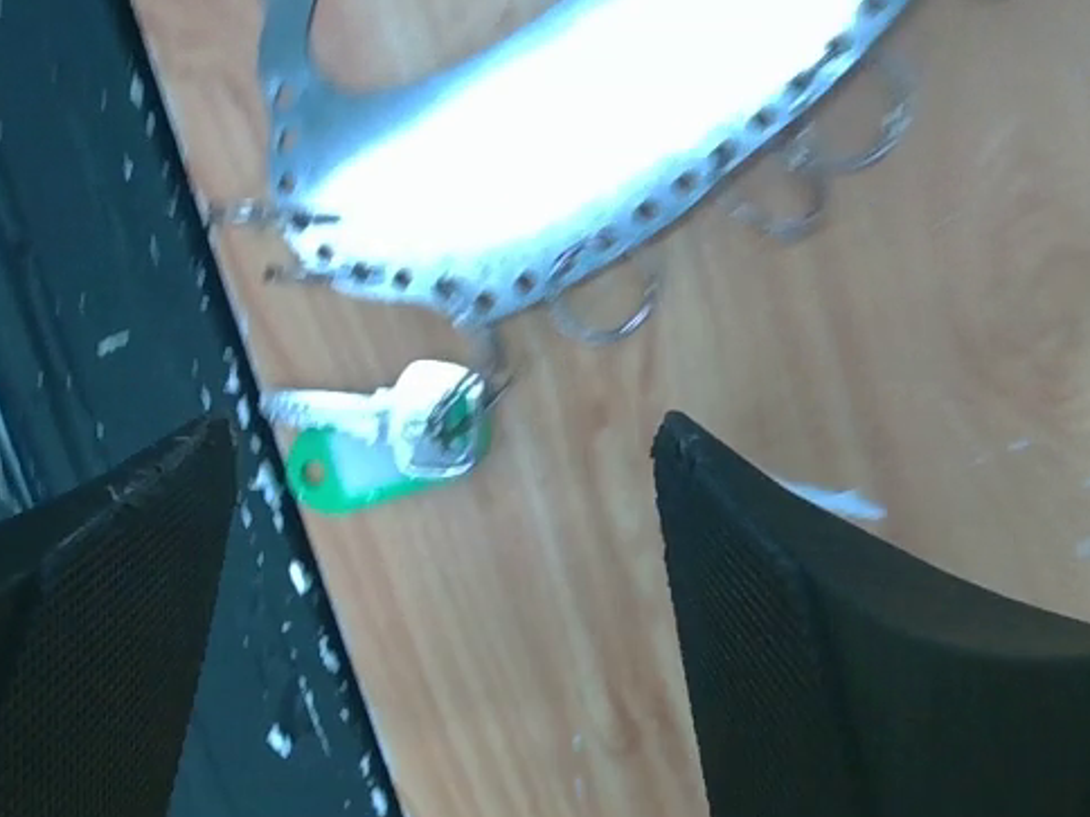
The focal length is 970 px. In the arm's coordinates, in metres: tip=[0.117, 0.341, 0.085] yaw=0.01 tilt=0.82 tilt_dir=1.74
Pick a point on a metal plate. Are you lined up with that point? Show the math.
Metal plate: at (534, 158)
Where the gripper would land if lowered vertically: (508, 376)
Offset right in the image: about 0.006 m
Offset up in the image: about 0.047 m
Image right, in the arm's axes = (cos(yaw), sin(yaw)) = (cos(0.01), sin(0.01)) = (1.000, 0.010)
Image up, in the arm's axes = (-sin(yaw), cos(yaw)) = (-0.010, 1.000)
Move = offset right * image right + offset up * image up = 0.006 * (1.000, 0.010) + 0.047 * (-0.010, 1.000) = (0.006, 0.047) m
Target = tip + move = (0.117, 0.341) + (0.006, 0.047) = (0.123, 0.388) m
Length of the move = sqrt(0.006^2 + 0.047^2) = 0.047 m
Lined up (within 0.02 m)? 0.047 >= 0.02, so no
